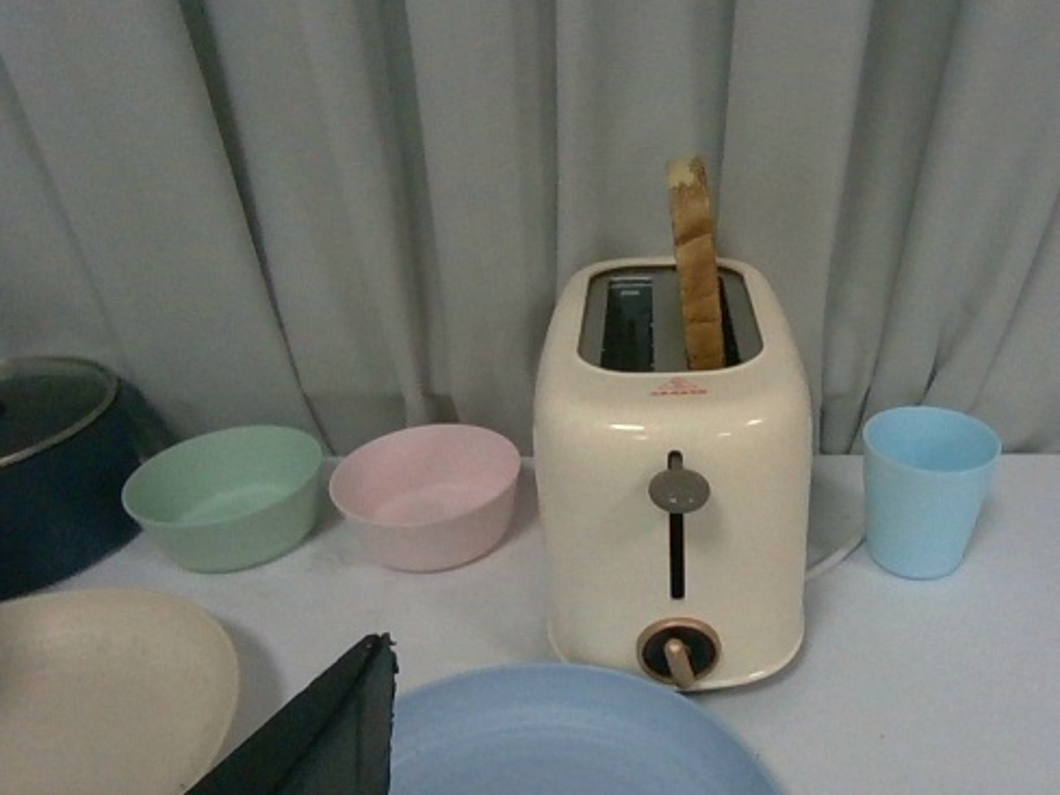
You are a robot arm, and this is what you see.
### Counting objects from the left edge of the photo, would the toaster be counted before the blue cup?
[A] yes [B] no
A

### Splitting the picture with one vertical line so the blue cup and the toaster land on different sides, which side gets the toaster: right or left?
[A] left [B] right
A

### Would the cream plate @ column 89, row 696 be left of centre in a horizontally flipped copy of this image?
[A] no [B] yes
A

